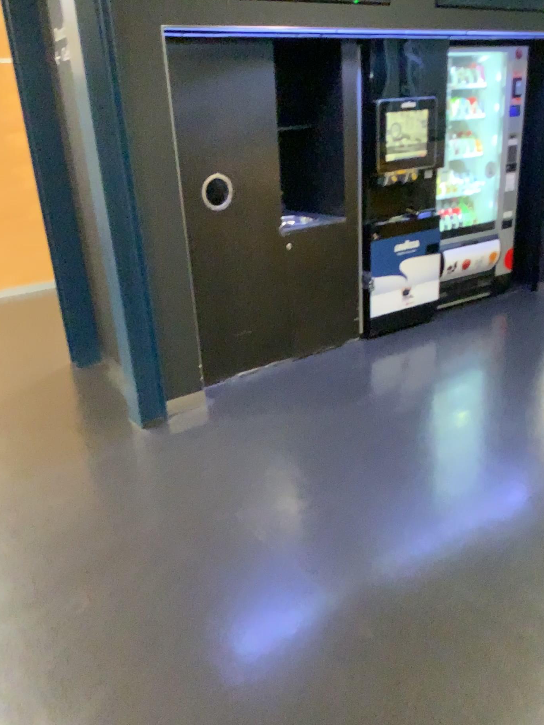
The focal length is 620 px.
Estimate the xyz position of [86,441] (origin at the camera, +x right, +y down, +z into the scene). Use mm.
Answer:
(-940, 401, 3170)

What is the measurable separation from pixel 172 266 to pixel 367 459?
4.62ft

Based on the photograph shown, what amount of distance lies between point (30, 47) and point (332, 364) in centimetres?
251

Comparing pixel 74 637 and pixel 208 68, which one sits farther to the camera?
pixel 208 68

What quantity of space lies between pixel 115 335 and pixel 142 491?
35.2 inches

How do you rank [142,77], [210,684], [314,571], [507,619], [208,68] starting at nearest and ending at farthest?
1. [210,684]
2. [507,619]
3. [314,571]
4. [142,77]
5. [208,68]

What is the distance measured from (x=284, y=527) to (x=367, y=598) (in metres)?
0.48

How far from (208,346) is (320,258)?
0.93m

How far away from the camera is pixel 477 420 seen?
10.2ft

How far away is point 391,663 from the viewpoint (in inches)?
70.0

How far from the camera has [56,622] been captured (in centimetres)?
201

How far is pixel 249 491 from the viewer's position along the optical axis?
2649 millimetres

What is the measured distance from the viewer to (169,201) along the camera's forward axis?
3.08m

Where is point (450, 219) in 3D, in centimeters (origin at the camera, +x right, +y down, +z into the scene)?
(136, -109, 475)

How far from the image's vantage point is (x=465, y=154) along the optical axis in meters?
4.77

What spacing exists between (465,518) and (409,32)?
2.67m

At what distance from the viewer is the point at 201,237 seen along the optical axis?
3.44 m

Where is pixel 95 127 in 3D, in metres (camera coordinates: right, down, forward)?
(-0.78, -1.04, 2.75)

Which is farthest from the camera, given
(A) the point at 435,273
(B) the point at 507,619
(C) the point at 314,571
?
(A) the point at 435,273

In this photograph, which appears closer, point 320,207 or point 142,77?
point 142,77

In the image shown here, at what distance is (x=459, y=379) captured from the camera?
3.58 meters

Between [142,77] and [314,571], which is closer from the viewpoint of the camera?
[314,571]

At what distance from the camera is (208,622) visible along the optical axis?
1.97 m
